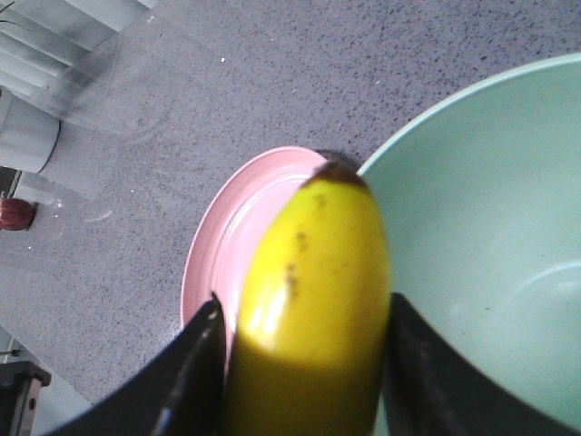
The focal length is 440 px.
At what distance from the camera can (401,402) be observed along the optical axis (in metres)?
0.08

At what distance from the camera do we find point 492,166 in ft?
0.65

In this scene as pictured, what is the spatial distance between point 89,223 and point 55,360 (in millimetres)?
206

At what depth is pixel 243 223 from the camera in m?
0.40

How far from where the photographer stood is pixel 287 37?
47.4 cm

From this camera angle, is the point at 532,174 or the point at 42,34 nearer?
the point at 532,174

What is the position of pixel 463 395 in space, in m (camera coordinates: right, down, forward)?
(0.026, 0.029, 0.070)

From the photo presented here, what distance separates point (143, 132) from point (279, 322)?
0.65m

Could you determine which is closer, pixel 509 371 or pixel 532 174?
pixel 532 174

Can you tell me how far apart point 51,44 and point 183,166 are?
78.6 centimetres

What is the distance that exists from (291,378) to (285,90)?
0.39 metres

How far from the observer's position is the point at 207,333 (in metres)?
0.10

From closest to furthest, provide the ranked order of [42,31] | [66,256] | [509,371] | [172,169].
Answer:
[509,371] < [172,169] < [66,256] < [42,31]

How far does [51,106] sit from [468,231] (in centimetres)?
128.7

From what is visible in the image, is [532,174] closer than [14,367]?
Yes

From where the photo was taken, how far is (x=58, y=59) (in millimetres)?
1158

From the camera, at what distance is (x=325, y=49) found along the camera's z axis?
0.42 meters

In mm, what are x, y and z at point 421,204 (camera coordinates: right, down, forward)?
(62, -2, 215)

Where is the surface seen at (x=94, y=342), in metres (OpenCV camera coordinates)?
(-0.245, 0.165, 0.552)

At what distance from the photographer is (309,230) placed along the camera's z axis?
3.57 inches

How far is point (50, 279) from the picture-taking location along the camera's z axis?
75.5cm

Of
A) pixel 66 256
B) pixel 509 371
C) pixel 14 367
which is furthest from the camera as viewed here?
pixel 66 256

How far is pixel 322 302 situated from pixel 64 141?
1064mm
